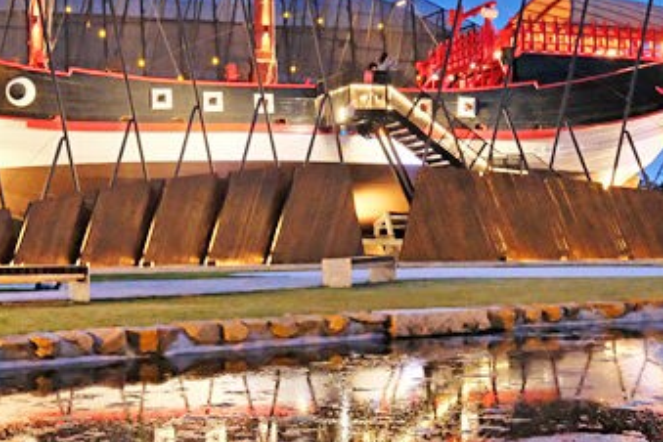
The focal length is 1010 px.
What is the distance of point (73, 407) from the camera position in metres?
6.68

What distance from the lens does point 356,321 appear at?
36.2ft

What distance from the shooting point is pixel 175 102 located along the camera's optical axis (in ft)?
116

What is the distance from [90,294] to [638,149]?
3546cm

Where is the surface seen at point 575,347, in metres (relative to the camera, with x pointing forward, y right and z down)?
(10.66, 2.48, 1.29)

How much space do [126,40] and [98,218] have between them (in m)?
21.0

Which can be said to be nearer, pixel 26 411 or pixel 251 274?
pixel 26 411

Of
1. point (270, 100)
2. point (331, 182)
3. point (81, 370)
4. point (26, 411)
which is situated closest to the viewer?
point (26, 411)

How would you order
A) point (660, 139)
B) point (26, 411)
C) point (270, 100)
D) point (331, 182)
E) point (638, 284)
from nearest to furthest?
point (26, 411) < point (638, 284) < point (331, 182) < point (270, 100) < point (660, 139)

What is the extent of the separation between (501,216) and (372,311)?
11.8 metres

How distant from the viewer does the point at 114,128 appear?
3390cm

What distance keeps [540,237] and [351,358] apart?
14545mm

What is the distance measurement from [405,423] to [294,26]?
38.7 metres

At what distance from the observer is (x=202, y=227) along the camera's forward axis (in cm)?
2134

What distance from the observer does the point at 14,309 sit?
1232 cm

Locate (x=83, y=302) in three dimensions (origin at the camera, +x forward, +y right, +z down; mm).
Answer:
(12869, -3219, 1054)

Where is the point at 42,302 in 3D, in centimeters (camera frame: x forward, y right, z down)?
(1343, -393, 110)

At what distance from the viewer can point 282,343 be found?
1016cm

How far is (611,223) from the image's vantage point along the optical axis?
25.0 metres

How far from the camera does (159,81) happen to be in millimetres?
34883

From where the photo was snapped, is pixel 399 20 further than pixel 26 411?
Yes

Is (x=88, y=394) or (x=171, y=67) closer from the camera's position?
(x=88, y=394)

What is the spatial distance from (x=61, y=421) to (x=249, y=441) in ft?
4.30
